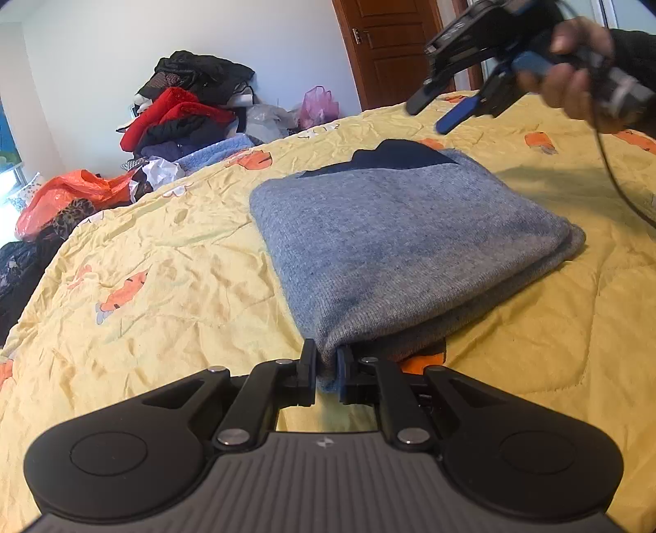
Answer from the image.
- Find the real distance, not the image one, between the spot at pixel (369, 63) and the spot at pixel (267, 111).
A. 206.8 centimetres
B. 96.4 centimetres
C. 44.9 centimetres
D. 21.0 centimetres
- B. 96.4 centimetres
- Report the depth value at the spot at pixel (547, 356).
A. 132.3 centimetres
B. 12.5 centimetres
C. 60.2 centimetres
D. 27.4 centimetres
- B. 12.5 centimetres
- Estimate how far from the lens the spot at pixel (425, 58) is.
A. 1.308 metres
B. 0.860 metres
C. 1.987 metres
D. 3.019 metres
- C. 1.987 metres
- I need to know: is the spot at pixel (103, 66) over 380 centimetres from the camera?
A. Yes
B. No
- B. No
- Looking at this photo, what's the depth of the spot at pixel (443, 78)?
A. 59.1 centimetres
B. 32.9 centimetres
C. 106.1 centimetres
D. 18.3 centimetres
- D. 18.3 centimetres
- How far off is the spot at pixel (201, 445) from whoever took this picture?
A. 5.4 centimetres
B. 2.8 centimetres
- A. 5.4 centimetres
